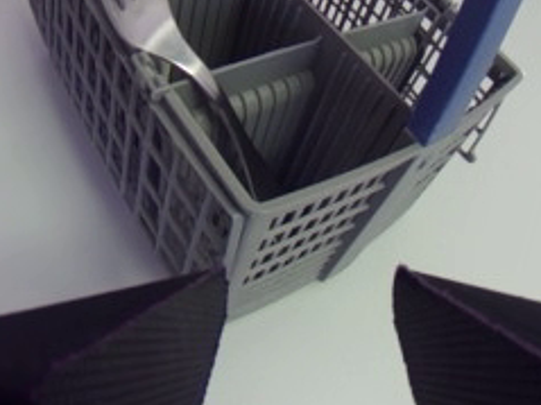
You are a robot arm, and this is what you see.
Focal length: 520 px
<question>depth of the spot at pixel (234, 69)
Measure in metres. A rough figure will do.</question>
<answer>Around 0.18 meters.</answer>
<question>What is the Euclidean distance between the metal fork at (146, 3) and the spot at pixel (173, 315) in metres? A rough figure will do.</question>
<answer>Around 0.11 meters.</answer>
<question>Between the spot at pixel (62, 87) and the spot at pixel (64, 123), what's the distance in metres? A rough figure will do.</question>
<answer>Around 0.03 meters.</answer>
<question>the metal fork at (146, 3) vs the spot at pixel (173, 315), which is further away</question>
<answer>The metal fork at (146, 3).</answer>
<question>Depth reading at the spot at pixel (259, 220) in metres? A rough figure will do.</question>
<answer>Around 0.14 meters.</answer>
